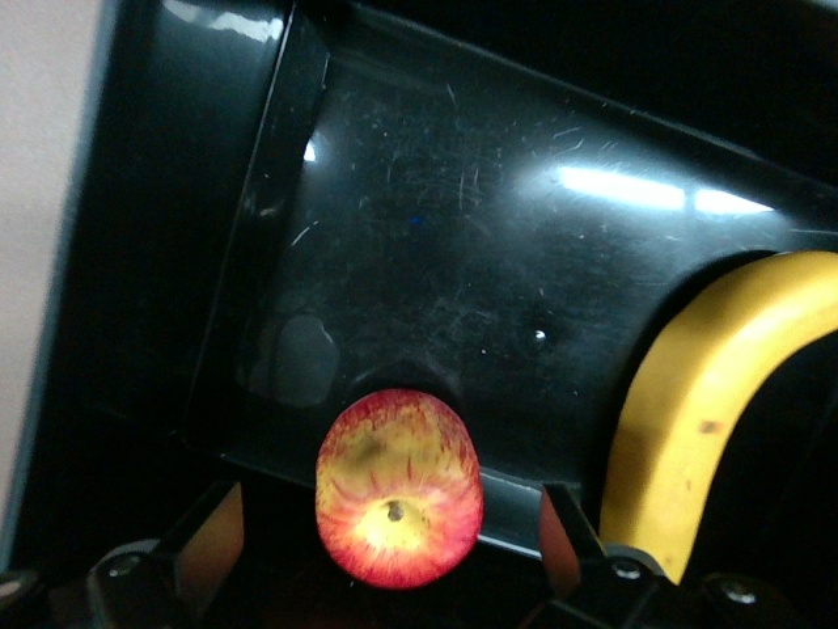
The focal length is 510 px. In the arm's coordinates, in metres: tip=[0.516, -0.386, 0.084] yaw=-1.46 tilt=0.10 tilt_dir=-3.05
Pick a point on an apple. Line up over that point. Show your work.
Apple: at (400, 490)
Spot straight below the gripper: (394, 482)
Error right in the image: about 0.002 m
Error up in the image: about -0.003 m
Image right, in the arm's axes = (cos(yaw), sin(yaw)) = (cos(-1.46), sin(-1.46)) = (0.111, -0.994)
Image up, in the arm's axes = (-sin(yaw), cos(yaw)) = (0.994, 0.111)
Move = error right * image right + error up * image up = 0.002 * (0.111, -0.994) + (-0.003) * (0.994, 0.111) = (-0.003, -0.002) m
Target = tip + move = (0.516, -0.386) + (-0.003, -0.002) = (0.513, -0.388) m
Length of the move = sqrt((-0.003)^2 + (-0.002)^2) = 0.004 m
Lined up already (within 0.02 m)? 0.004 < 0.02, so yes
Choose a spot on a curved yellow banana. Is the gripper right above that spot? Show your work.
Curved yellow banana: at (711, 359)
Spot straight below the gripper: (394, 482)
Error right in the image: about 0.125 m
Error up in the image: about 0.037 m
Image right, in the arm's axes = (cos(yaw), sin(yaw)) = (cos(-1.46), sin(-1.46)) = (0.111, -0.994)
Image up, in the arm's axes = (-sin(yaw), cos(yaw)) = (0.994, 0.111)
Move = error right * image right + error up * image up = 0.125 * (0.111, -0.994) + 0.037 * (0.994, 0.111) = (0.051, -0.120) m
Target = tip + move = (0.516, -0.386) + (0.051, -0.120) = (0.567, -0.506) m
Length of the move = sqrt(0.051^2 + (-0.120)^2) = 0.130 m
Lined up (within 0.02 m)? 0.130 >= 0.02, so no
